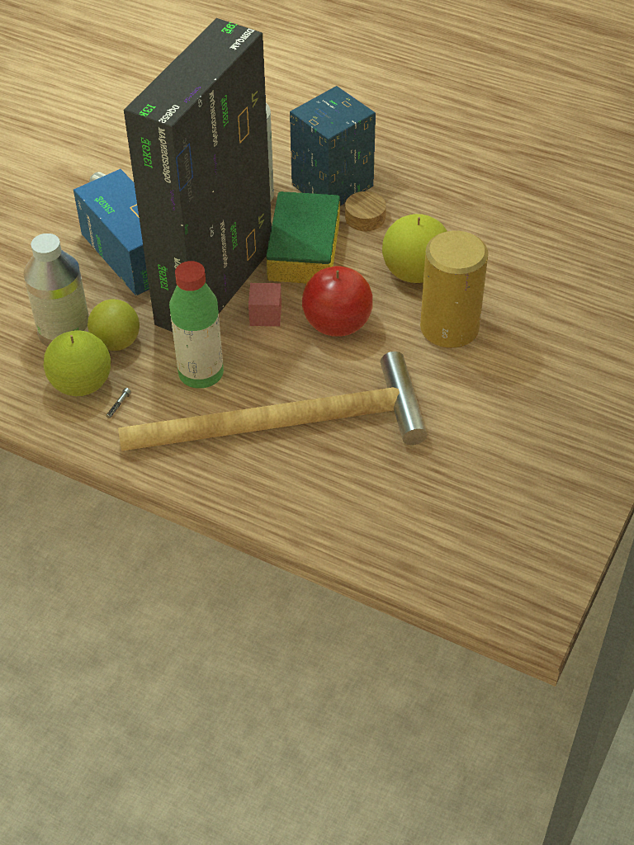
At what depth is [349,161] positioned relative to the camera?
1632 millimetres

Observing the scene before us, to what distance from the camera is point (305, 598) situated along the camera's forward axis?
205.8cm

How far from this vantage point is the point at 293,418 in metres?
1.44

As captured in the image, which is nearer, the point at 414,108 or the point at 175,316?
the point at 175,316

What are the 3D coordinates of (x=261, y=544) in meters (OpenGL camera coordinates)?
(-0.055, -0.121, -1.361)

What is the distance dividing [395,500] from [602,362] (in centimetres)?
29.9

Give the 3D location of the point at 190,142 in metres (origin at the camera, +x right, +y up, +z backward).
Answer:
(-0.124, 0.275, -1.346)

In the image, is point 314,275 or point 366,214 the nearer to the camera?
point 314,275

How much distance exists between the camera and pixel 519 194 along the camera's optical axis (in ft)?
5.53

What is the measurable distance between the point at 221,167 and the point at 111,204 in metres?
0.20

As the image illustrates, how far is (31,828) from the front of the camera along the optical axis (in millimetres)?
1833

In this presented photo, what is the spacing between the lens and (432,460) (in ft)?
4.67

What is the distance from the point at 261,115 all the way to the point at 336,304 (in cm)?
21.6

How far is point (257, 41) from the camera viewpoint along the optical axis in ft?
4.57

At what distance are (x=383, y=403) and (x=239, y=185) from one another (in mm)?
284

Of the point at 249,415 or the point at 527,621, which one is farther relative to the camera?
the point at 249,415

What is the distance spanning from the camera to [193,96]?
1330 mm
